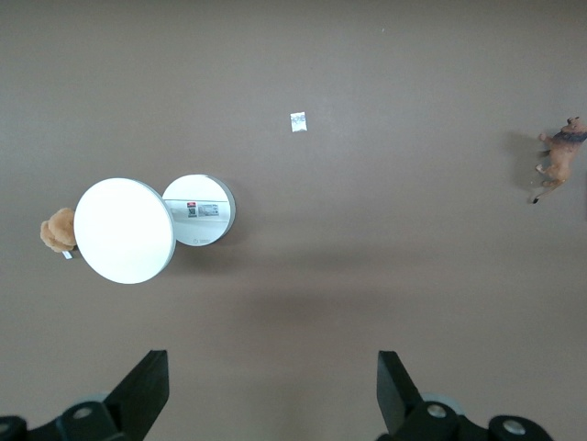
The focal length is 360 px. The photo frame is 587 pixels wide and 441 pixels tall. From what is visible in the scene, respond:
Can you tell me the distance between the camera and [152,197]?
0.37 m

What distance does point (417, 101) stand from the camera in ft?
1.87

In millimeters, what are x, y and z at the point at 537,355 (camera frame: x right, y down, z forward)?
(421, 228, 614)

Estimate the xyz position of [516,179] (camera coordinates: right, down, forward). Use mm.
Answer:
(360, -73, 577)

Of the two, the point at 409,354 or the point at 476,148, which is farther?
the point at 409,354

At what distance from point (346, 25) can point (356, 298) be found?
447 millimetres

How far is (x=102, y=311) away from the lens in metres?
0.65

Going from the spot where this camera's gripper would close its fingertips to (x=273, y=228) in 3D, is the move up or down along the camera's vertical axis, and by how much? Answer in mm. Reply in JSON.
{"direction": "up", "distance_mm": 56}

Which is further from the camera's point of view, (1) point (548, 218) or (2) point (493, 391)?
(2) point (493, 391)

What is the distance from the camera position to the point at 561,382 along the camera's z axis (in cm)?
61.9

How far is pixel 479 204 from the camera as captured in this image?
1.921 ft

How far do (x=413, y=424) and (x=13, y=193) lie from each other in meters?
0.76

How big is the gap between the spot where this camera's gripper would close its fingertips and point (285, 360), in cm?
51.1

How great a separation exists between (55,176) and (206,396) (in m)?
0.48

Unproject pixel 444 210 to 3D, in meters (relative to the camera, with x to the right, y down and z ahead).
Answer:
(0.246, -0.023, 0.590)

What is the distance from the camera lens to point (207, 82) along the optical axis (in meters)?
0.58

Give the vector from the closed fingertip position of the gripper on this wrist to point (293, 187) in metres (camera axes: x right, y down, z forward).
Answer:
(0.005, -0.124, 0.435)

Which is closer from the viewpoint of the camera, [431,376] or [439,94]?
[439,94]

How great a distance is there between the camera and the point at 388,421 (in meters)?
0.13

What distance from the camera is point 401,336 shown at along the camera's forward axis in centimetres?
62.3

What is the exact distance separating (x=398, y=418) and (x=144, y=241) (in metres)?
0.33

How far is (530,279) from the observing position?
597mm

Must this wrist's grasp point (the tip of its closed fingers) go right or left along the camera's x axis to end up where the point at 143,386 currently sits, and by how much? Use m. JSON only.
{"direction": "left", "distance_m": 0.044}

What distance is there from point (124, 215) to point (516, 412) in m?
0.72

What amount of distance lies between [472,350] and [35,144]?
844 millimetres
